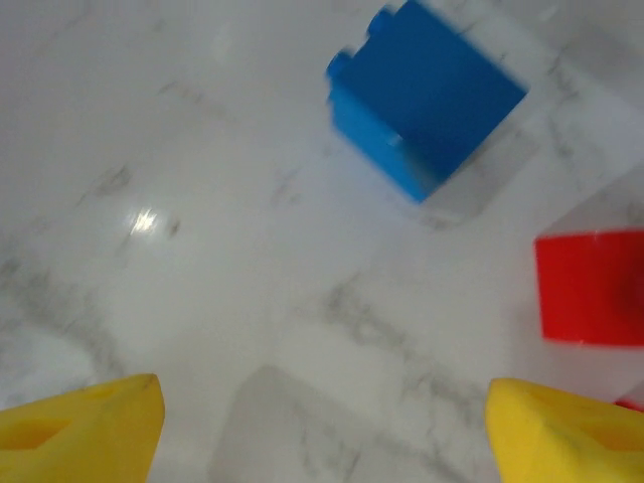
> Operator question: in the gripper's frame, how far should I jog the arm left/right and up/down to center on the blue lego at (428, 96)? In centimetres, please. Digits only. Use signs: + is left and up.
-2.5, 6.4
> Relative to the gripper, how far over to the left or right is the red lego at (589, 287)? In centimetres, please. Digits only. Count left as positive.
-7.3
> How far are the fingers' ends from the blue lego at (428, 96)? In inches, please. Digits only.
3.0
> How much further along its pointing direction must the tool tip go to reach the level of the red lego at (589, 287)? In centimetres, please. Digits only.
2.5
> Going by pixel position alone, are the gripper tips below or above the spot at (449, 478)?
above
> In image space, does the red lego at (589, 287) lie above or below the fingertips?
above
